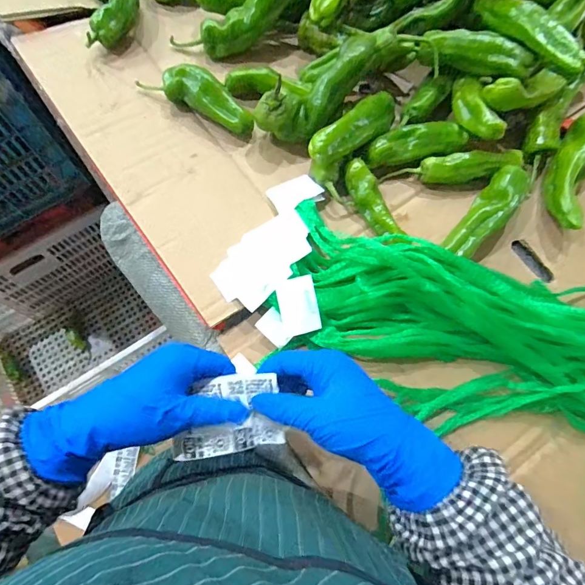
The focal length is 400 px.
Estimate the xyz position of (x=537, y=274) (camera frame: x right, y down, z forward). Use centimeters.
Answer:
(29.3, -2.0, 50.9)

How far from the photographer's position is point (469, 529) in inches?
9.98

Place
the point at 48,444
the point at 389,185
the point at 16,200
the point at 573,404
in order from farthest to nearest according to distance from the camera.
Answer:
the point at 16,200
the point at 389,185
the point at 573,404
the point at 48,444

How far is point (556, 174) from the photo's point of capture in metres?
0.52

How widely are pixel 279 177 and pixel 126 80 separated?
25.5 centimetres

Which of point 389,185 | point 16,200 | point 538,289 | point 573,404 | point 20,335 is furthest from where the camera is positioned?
point 20,335

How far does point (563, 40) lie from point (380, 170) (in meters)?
0.21

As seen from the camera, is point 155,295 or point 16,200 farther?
point 16,200

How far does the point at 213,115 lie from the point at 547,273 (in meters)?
0.45

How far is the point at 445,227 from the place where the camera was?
513mm

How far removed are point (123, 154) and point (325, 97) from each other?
25.6 centimetres

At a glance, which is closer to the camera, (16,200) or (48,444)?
(48,444)

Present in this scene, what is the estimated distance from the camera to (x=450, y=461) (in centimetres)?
27.9

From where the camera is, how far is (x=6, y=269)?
41.44 inches

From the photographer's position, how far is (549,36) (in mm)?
453

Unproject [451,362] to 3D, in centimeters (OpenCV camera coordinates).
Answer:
(17.0, 7.6, 44.6)

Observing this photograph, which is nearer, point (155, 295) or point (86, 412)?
point (86, 412)

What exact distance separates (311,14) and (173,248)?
0.35m

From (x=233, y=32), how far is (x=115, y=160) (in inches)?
9.18

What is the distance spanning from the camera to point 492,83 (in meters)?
0.49

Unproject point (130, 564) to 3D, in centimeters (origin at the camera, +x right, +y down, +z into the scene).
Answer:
(-7.5, 12.6, 17.5)

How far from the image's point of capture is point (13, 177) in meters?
0.85

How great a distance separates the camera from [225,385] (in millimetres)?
317
